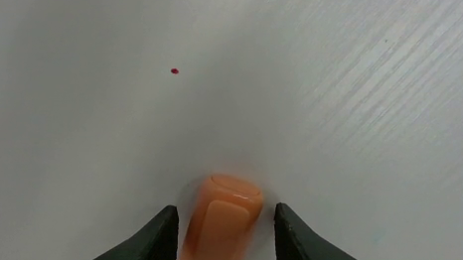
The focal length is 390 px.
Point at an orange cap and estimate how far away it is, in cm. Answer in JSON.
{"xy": [228, 208], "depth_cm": 13.6}
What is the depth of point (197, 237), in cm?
14.2
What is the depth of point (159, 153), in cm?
14.5
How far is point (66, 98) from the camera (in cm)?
14.0
